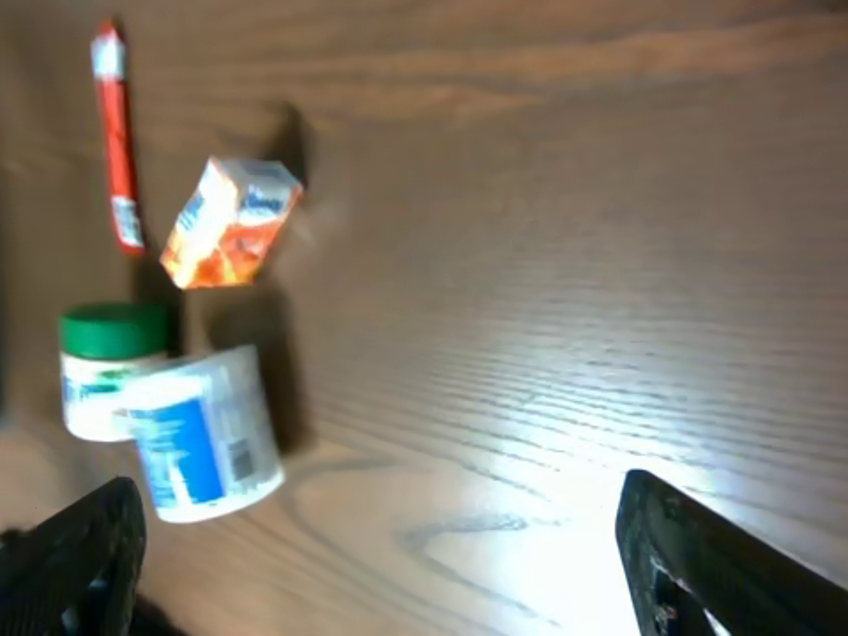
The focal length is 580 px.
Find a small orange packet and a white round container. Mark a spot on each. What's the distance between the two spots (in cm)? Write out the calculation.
Small orange packet: pixel (248, 193), depth ≈ 28.4 cm
White round container: pixel (196, 417), depth ≈ 30.5 cm
Offset in the image plane ≈ 11.9 cm
Depth offset = 30.5 − 28.4 = 2.1 cm
Straight-line distance = √(offset in the image plane² + depth offset²) = √(11.9² + 2.1²) = 12.1 cm
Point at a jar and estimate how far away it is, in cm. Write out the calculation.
Location: (112, 333)
Edge pixels: (113, 304), (113, 440)
Size in the image = 440 − 304 = 136 px
Real size ≈ 9.0 cm
Depth = focal length × real size ÷ size in the image = 580 × 9.0 ÷ 136 = 38.4 cm
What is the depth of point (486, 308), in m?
0.267
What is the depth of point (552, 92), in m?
0.235
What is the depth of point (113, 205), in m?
0.406
